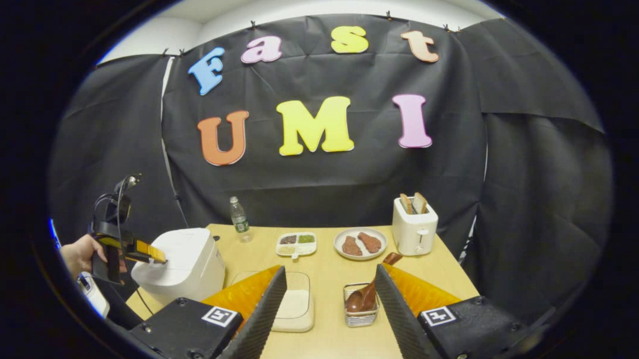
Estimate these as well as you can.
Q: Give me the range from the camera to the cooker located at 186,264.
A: About 33.3 centimeters.
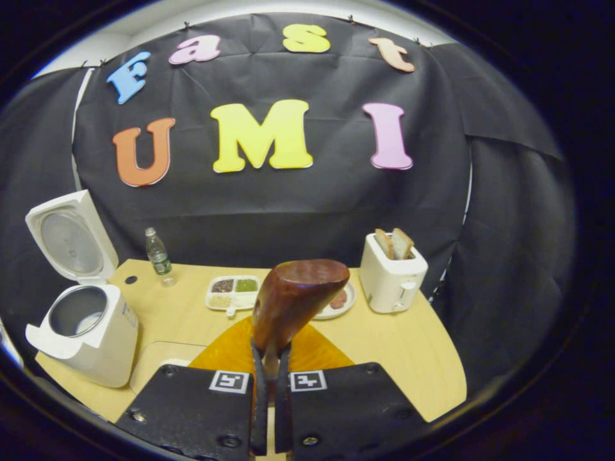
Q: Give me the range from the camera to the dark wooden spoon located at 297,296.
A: About 7.1 centimeters.
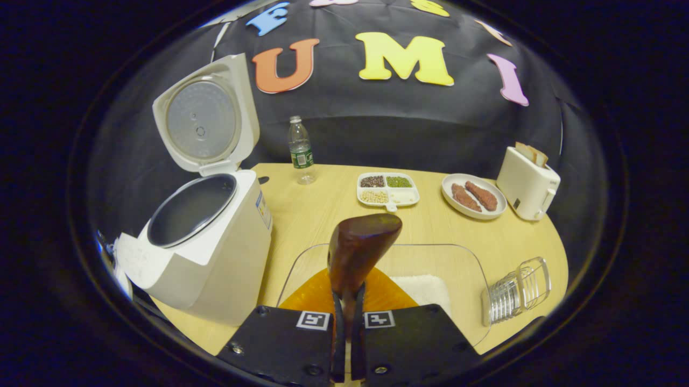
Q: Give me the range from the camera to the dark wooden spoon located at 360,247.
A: About 7.4 centimeters.
